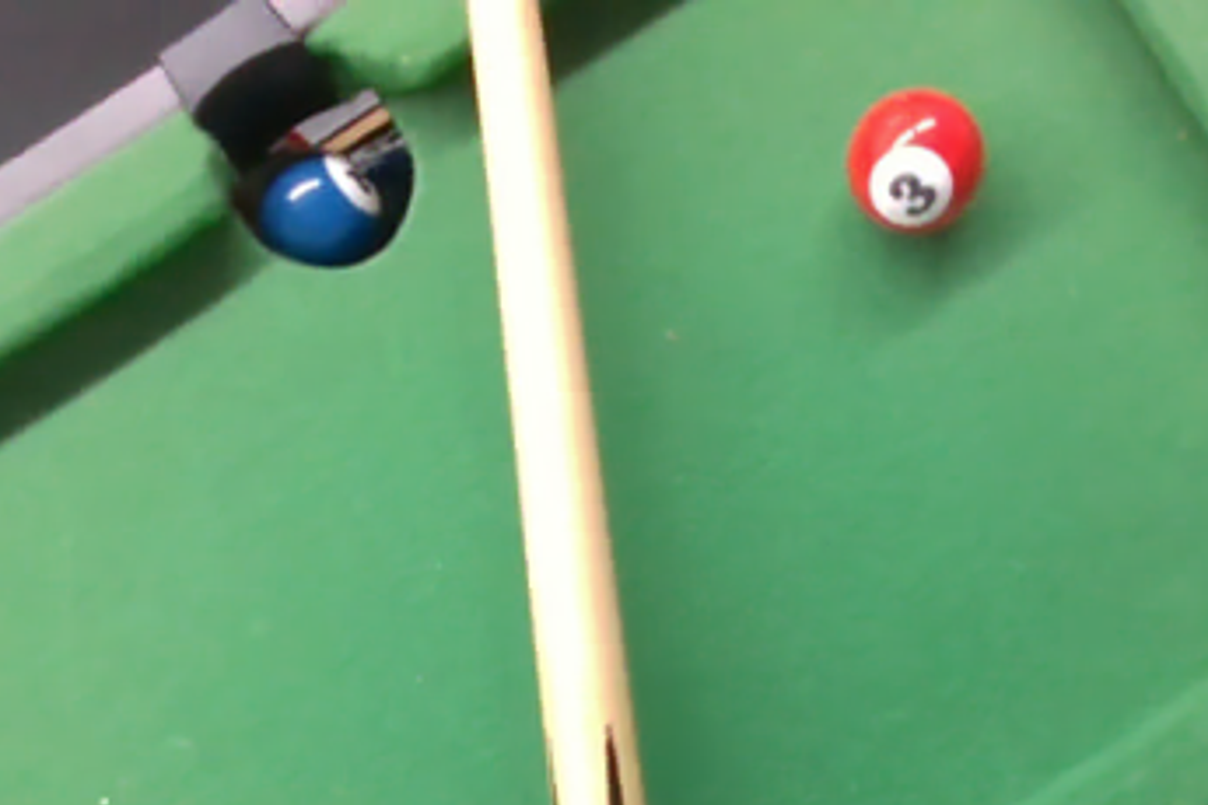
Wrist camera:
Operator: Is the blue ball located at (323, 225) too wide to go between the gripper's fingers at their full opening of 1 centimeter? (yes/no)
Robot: yes
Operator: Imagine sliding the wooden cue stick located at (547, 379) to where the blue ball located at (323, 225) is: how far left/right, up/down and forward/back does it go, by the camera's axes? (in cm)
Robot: 4.5 centimeters to the left, then 3.4 centimeters up, then 2.6 centimeters forward
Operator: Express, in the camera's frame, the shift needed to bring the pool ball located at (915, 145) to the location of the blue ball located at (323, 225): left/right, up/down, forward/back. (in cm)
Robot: 11.1 centimeters to the left, then 0.9 centimeters down, then 2.3 centimeters forward
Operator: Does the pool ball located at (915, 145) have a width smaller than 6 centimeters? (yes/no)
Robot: yes
